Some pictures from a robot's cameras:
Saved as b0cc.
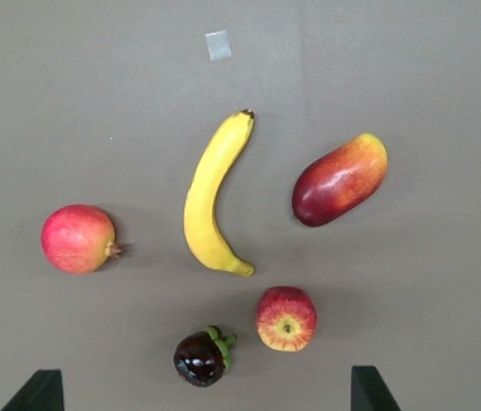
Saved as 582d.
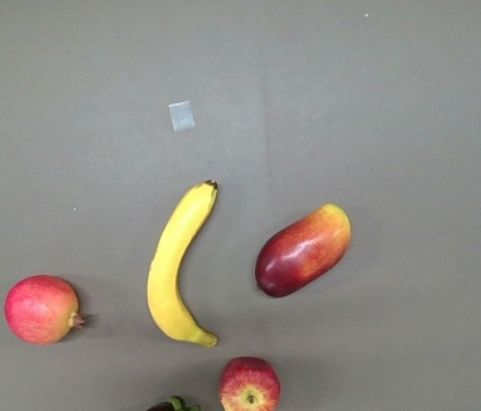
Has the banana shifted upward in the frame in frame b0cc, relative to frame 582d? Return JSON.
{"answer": "yes"}

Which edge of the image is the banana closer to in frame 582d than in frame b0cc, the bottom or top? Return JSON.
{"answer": "bottom"}

